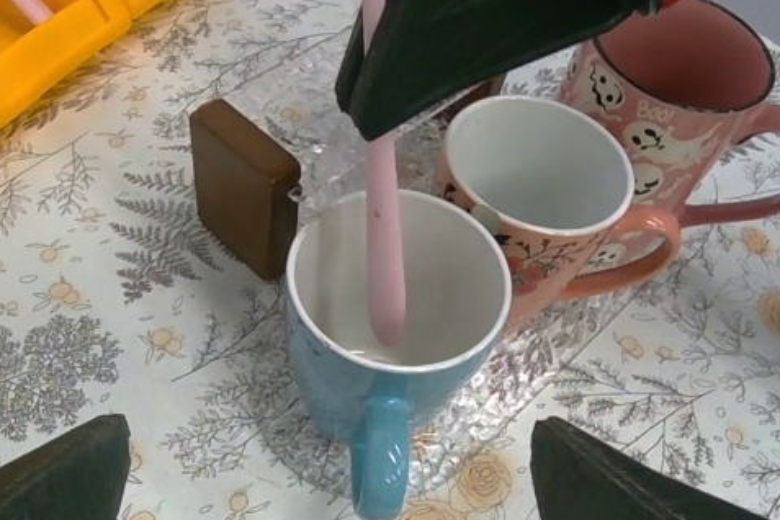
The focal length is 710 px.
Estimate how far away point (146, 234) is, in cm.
38.7
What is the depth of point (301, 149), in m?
0.43
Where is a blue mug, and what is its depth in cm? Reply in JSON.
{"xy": [375, 388], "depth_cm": 24.5}
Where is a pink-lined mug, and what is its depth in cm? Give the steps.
Pixel: (533, 172)
Edges: (501, 97), (601, 292)
Apparent size = sqrt((601 - 501)**2 + (292 - 97)**2) = 219 px
Real size ~ 10.6 cm
Distance from the camera = focal length * real size / apparent size = 710 * 10.6 / 219 = 34.4 cm
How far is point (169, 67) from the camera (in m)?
0.46
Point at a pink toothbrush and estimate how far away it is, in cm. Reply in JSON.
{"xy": [383, 213], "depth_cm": 23.9}
